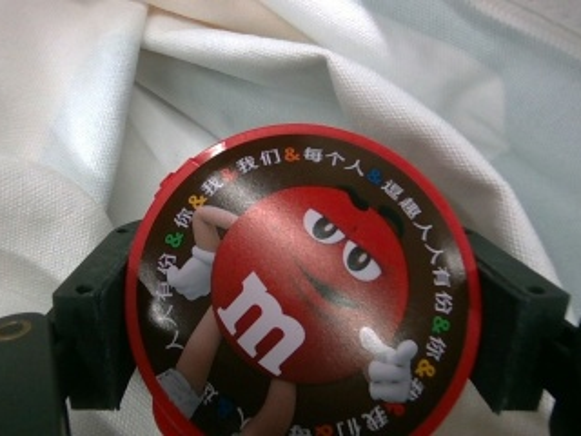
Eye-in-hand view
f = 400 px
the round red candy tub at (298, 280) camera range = 7.4 cm
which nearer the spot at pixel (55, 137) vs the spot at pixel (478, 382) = the spot at pixel (478, 382)
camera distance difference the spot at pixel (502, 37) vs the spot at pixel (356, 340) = 4.1 cm
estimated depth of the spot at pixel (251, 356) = 7.2 cm
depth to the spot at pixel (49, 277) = 10.1 cm
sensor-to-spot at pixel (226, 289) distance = 7.3 cm
